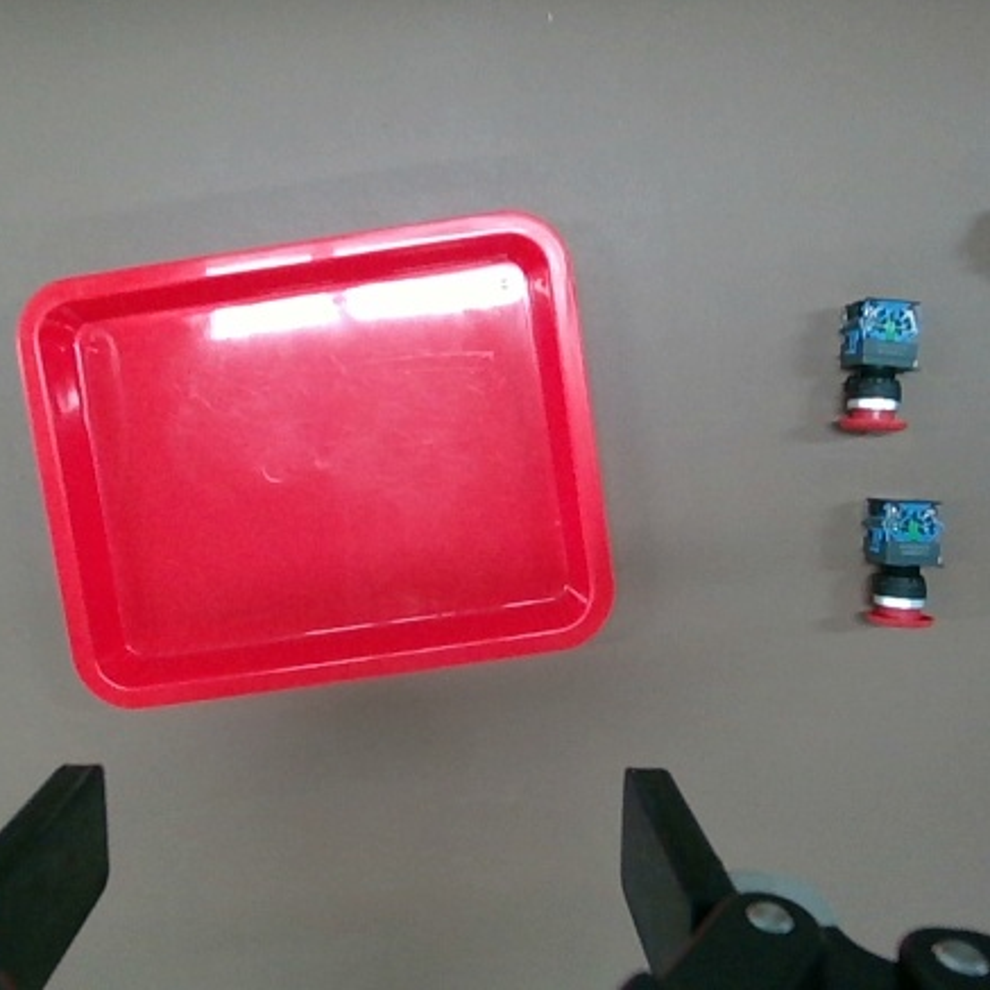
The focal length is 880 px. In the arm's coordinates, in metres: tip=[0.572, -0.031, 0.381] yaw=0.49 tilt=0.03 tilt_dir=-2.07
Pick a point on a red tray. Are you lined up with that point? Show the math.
Red tray: at (316, 451)
Going straight down, the gripper lands at: (419, 492)
Error right in the image ≈ -0.064 m
Error up in the image ≈ 0.026 m
Image right, in the arm's axes = (cos(yaw), sin(yaw)) = (cos(0.49), sin(0.49)) = (0.882, 0.471)
Image up, in the arm's axes = (-sin(yaw), cos(yaw)) = (-0.471, 0.882)
Move = error right × image right + error up × image up = -0.064 × (0.882, 0.471) + 0.026 × (-0.471, 0.882) = (-0.069, -0.007) m
Goal = tip + move = (0.572, -0.031) + (-0.069, -0.007) = (0.503, -0.038) m
Length of the move = √((-0.069)² + (-0.007)²) = 0.069 m
Lined up (within 0.02 m)? 0.069 ≥ 0.02, so no
